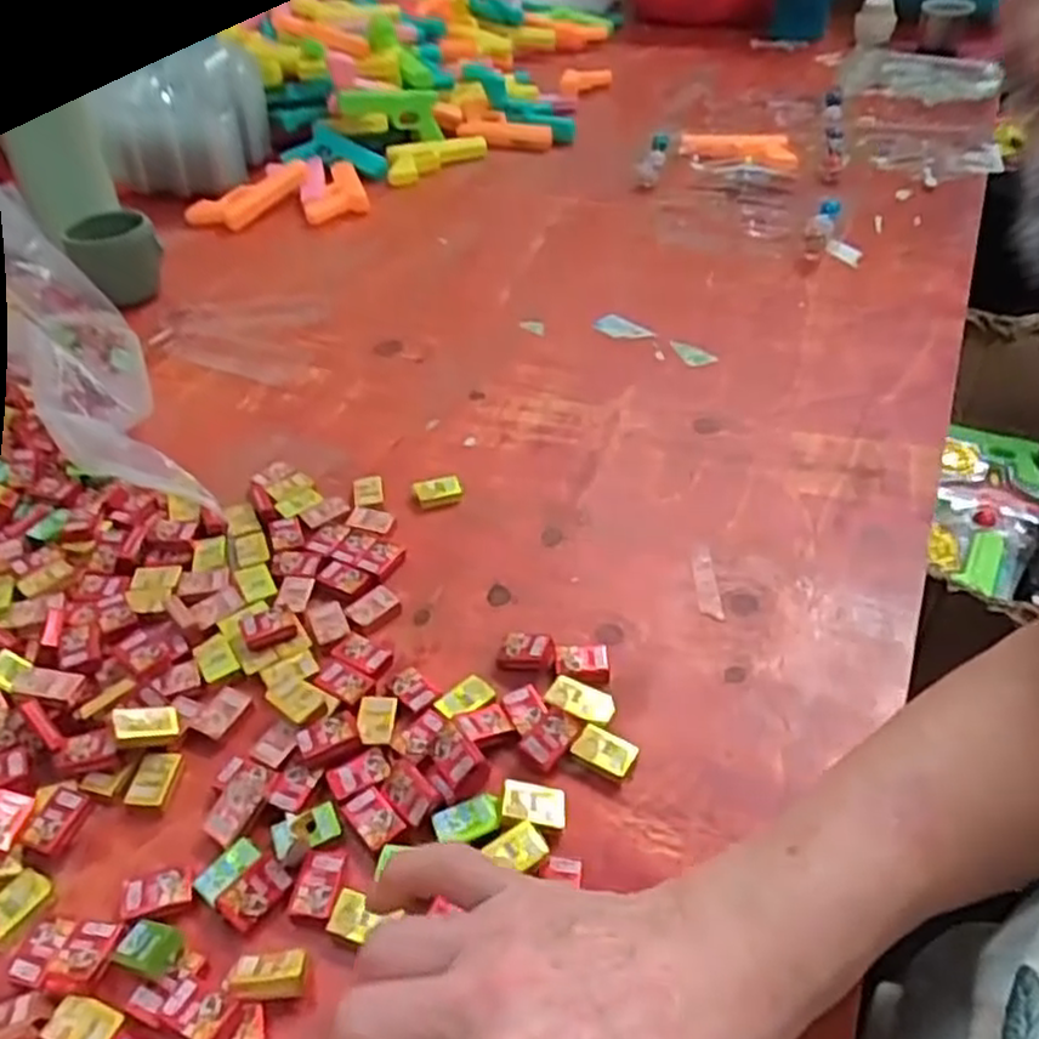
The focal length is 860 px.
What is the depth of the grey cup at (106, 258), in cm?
70.6
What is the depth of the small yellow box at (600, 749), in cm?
37.1
